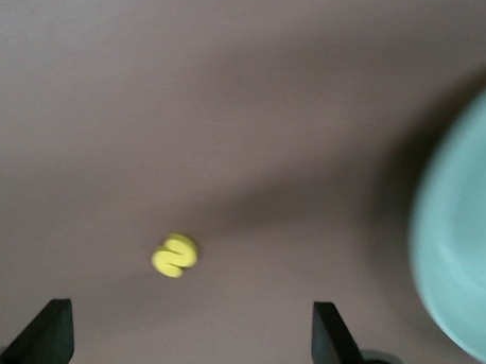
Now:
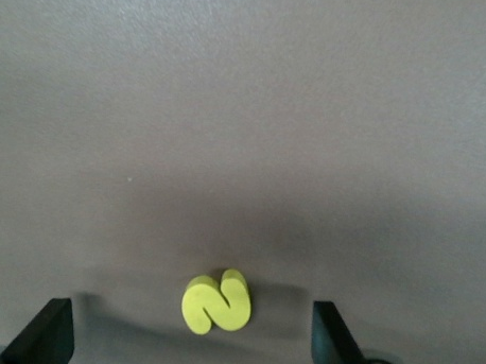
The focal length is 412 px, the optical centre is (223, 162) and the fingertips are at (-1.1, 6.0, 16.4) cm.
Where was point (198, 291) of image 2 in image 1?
[160, 256]
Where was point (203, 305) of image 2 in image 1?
[166, 261]
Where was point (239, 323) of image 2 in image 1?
[192, 260]
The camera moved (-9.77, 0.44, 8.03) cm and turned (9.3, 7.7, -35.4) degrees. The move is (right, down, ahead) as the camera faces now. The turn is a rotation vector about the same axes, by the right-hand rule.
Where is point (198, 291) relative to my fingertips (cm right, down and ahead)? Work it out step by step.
Same point in image 1: (160, 256)
Lens distortion: small
Without the rotation = (160, 256) rotated by (-9.3, -7.7, 35.4) degrees = (33, 253)
Parallax in x = 33 - 198 = -165 px
Pixels from centre = 33 - 223 = -190 px
Depth = (focal length * move right - pixels from centre * move ahead) / parallax = (412 * (-9.77) - (-190) * 8.03) / (-165) = (-4025.24 - (-1525.7)) / (-165) = -2499.54 / (-165) = 15.1 cm
Right of the camera = (x - centre x) * depth / focal length = (198 - 223) * 15.1 / 412 = -0.9 cm
Down from the camera = (y - centre y) * depth / focal length = (291 - 162) * 15.1 / 412 = 4.7 cm
From the fingertips = (right, down, depth) - fingertips = (-0.9, 4.7, 15.1) - (-1.1, 6.0, 16.4) = (0.2, -1.3, -1.3) cm
Is that point where the fingertips would close? maybe
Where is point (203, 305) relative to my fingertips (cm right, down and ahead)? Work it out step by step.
Same point in image 1: (166, 261)
Lens distortion: small
Without the rotation = (166, 261) rotated by (-9.3, -7.7, 35.4) degrees = (35, 262)
Parallax in x = 35 - 203 = -168 px
Pixels from centre = 35 - 223 = -188 px
Depth = (focal length * move right - pixels from centre * move ahead) / parallax = (412 * (-9.77) - (-188) * 8.03) / (-168) = (-4025.24 - (-1509.64)) / (-168) = -2515.6 / (-168) = 15.0 cm
Right of the camera = (x - centre x) * depth / focal length = (203 - 223) * 15.0 / 412 = -0.7 cm
Down from the camera = (y - centre y) * depth / focal length = (305 - 162) * 15.0 / 412 = 5.2 cm
From the fingertips = (right, down, depth) - fingertips = (-0.7, 5.2, 15.0) - (-1.1, 6.0, 16.4) = (0.4, -0.8, -1.4) cm
Is that point where the fingertips would close? yes
